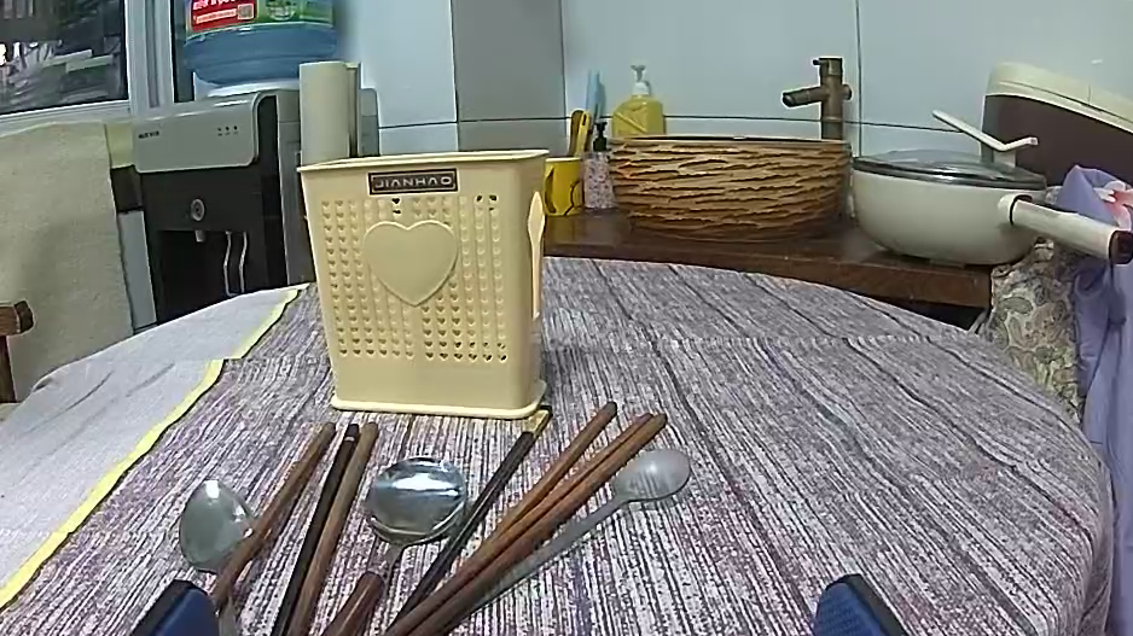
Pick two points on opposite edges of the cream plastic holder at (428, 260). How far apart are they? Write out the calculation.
Physical size ~ 13.4 cm
Edges: (318, 284), (540, 284)
Apparent size = 540 - 318 = 222 px
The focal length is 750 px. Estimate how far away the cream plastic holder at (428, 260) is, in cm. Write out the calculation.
Depth = focal length * physical size / apparent size = 750 * 13.4 / 222 = 45.3 cm
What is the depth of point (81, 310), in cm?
106.8
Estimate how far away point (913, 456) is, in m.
0.36
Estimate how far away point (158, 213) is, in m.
1.11
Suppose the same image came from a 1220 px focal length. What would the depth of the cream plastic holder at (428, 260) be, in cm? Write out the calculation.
Depth = focal length * physical size / apparent size = 1220 * 13.4 / 222 = 73.6 cm
